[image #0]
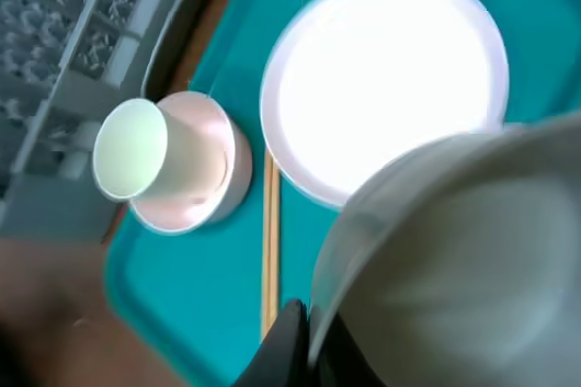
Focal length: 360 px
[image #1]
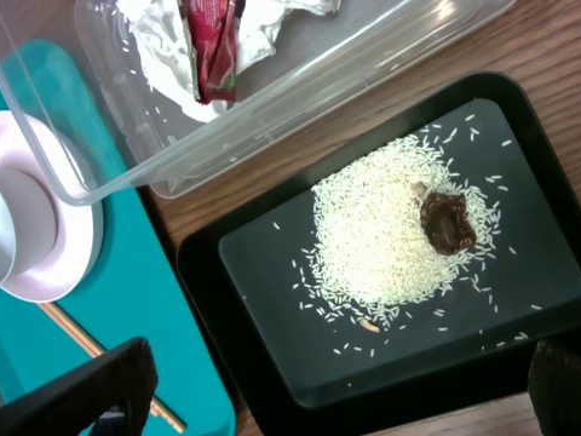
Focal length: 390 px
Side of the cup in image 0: left.
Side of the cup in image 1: left.
